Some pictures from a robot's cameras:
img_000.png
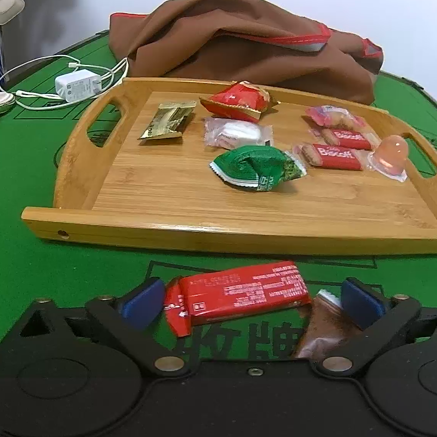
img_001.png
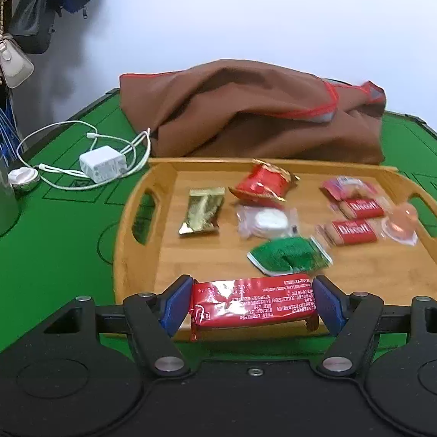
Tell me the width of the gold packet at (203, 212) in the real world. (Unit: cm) approximately 3.3 centimeters
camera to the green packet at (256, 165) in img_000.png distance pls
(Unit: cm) approximately 20.4 centimeters
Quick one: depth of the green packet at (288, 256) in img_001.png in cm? approximately 23.6 centimeters
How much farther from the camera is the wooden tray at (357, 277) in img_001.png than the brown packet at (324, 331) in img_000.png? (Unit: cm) 12.2 centimeters
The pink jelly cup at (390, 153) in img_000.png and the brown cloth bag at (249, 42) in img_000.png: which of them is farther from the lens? the brown cloth bag
